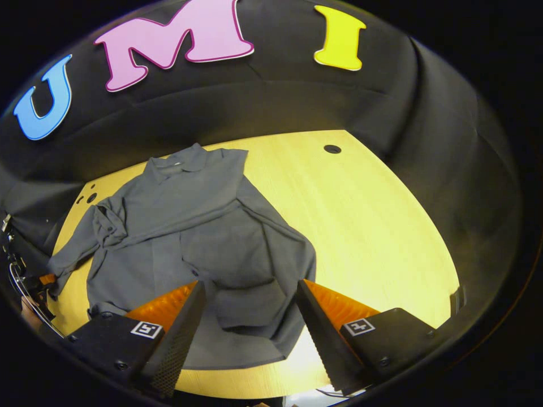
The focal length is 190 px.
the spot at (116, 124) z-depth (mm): 315
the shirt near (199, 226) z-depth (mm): 328
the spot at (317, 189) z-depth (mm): 401
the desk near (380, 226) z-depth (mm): 325
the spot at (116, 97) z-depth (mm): 241
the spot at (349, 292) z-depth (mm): 239
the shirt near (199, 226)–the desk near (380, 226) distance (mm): 368
